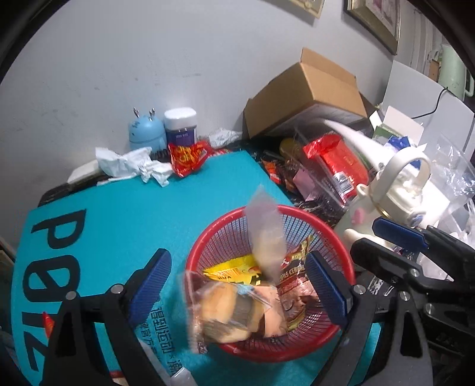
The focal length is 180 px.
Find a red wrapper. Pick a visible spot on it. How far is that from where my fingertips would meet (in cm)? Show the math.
Where the fingertips would meet: at (236, 248), depth ≈ 13.1 cm
Red wrapper: at (187, 158), depth ≈ 33.7 cm
Ahead = object depth - fingertip depth = 33.7 - 13.1 = 20.6 cm
Right of the fingertips ≈ -9.5 cm
Down from the fingertips ≈ -11.6 cm
Straight-line distance = sqrt(ahead^2 + right^2 + down^2) = sqrt(20.6^2 + (-9.5)^2 + (-11.6)^2) = 25.5 cm
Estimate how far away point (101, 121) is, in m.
0.298
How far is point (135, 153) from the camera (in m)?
0.315
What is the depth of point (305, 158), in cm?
34.1
